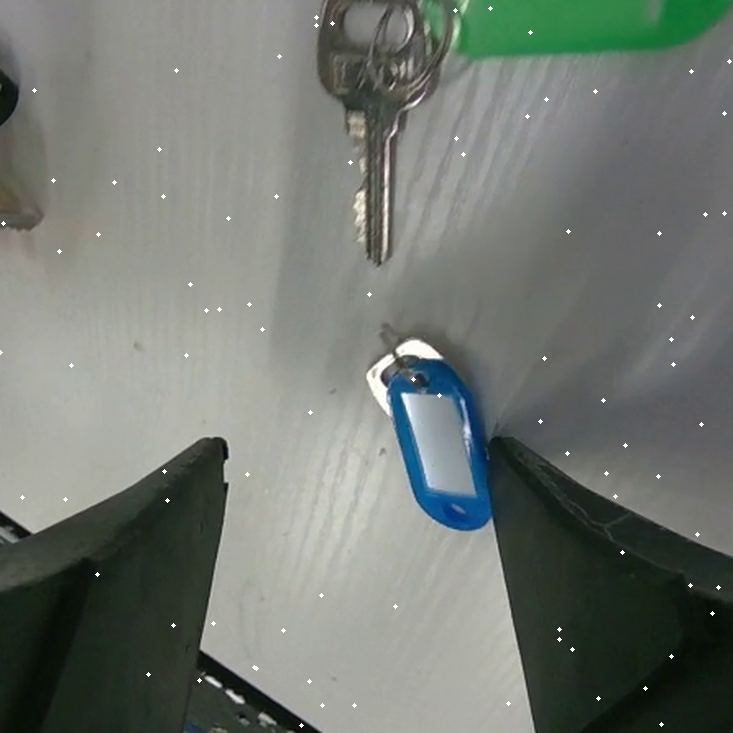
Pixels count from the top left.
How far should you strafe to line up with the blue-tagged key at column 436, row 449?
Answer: right 19 mm
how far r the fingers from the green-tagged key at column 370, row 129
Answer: 70 mm
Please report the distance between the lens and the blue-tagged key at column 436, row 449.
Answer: 154 mm
